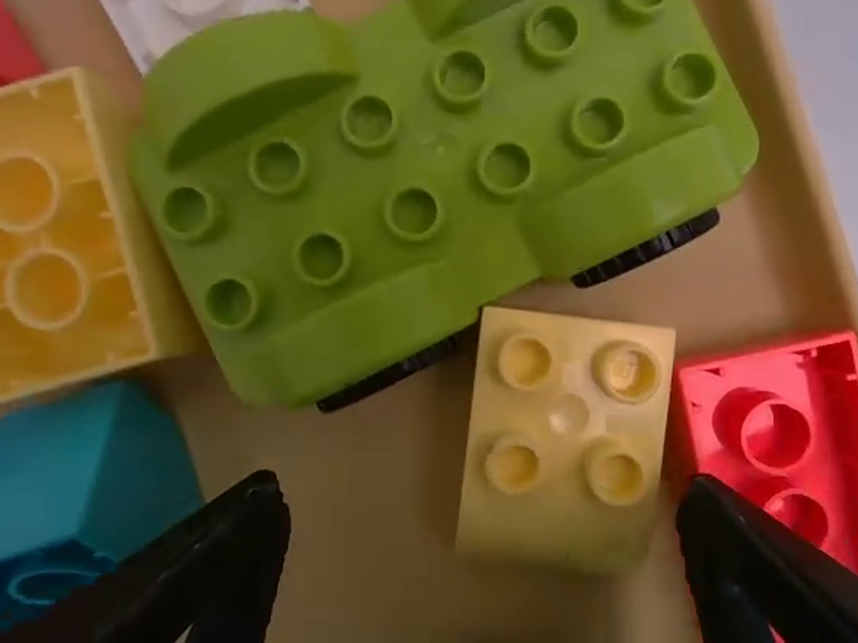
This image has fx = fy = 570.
Toward the four-stud yellow block at (92,306): must the red block at (778,420) shift left or right in the frame?
[a] right
[b] left
Answer:
b
Is the pale yellow block at (571,391) in line with the gripper's direction of pointing to within 4.6 centimetres?
[a] Yes
[b] No
Answer:
a
Moving the gripper 2 centimetres ahead, are its fingertips carried past the pale yellow block at (571,391)?
[a] Yes
[b] No
Answer:
a
As seen in this image, should the gripper go up or down to move away from the four-stud yellow block at (92,306)?
[a] down
[b] up
Answer:
a
Does the red block at (778,420) need to move down or up in the image so that it reaches the four-stud yellow block at (92,306)?
[a] up
[b] down
Answer:
a
